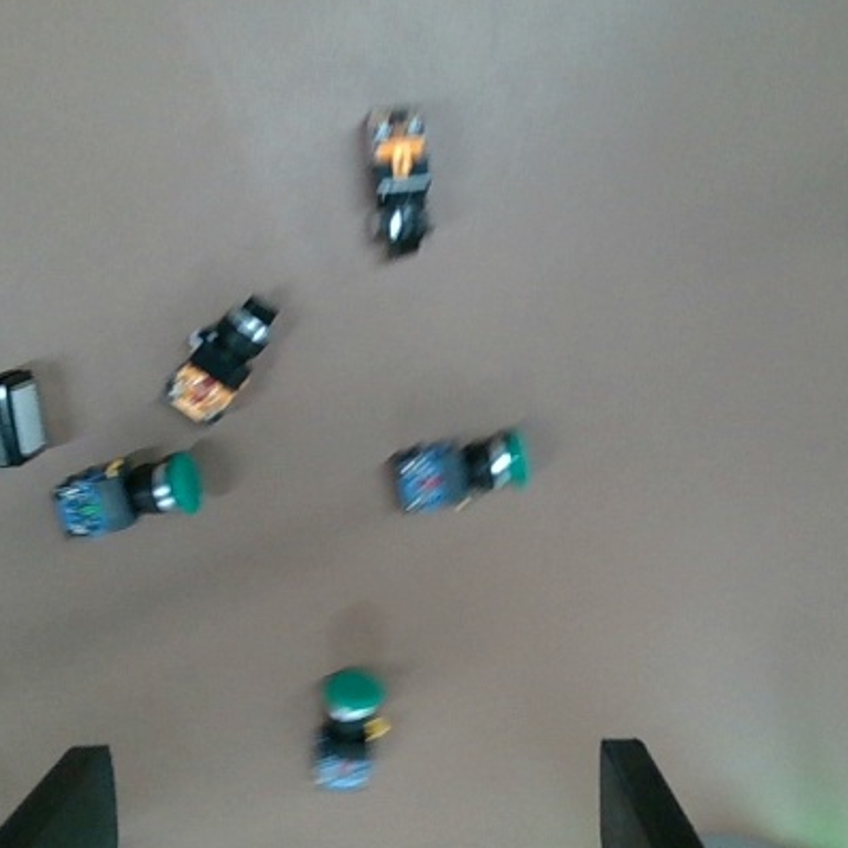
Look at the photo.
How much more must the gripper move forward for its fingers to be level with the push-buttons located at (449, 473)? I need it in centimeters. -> 33.9 centimetres
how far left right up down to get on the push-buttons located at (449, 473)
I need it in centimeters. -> 3.6 centimetres to the right / 1.0 centimetres up
